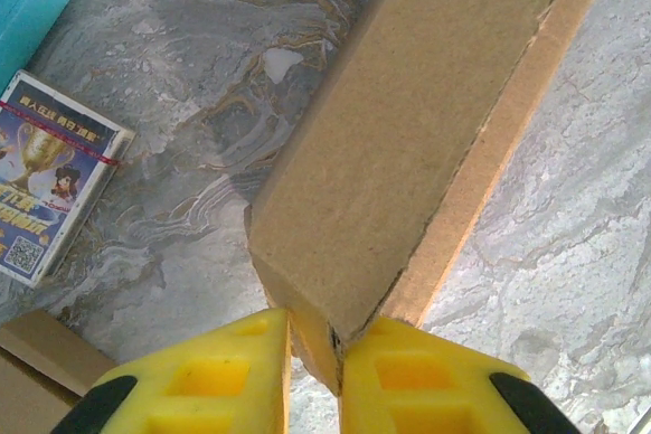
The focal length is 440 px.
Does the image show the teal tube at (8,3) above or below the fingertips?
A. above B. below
A.
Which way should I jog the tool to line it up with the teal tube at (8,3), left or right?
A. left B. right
A.
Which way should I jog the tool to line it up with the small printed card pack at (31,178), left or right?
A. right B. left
B.
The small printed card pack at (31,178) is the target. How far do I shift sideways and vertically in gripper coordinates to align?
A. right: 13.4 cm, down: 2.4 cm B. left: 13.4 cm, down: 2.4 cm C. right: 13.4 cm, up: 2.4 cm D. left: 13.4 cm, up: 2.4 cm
B.
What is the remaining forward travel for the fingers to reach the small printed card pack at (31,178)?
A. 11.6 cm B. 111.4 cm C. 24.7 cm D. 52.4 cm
A.
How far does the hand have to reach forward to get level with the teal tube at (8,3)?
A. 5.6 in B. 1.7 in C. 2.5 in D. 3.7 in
A.
